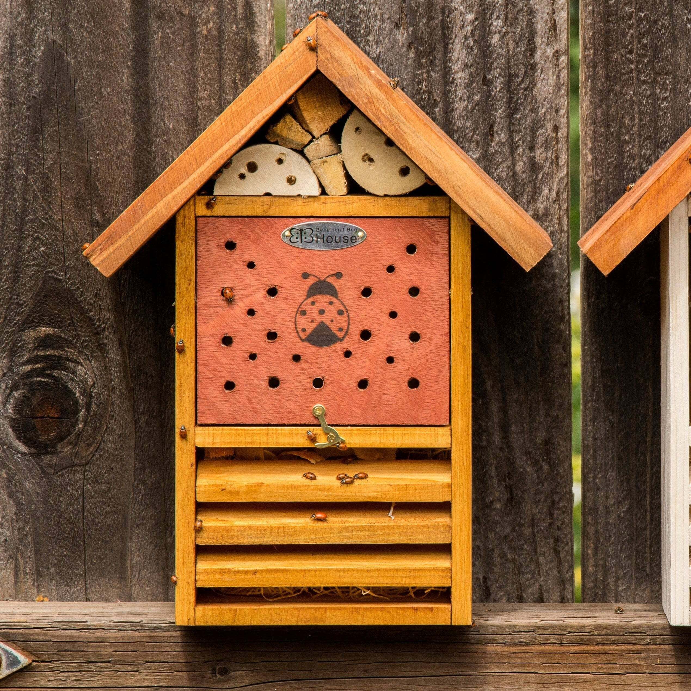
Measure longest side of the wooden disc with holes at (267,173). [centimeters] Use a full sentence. Tip to tip, the wooden disc with holes at (267,173) measures about 4.7 cm.
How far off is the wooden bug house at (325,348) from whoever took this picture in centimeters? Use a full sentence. Judging by eye, the wooden bug house at (325,348) is 55.0 cm from the camera.
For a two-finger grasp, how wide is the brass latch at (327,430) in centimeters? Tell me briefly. The width of the brass latch at (327,430) is 1.2 cm.
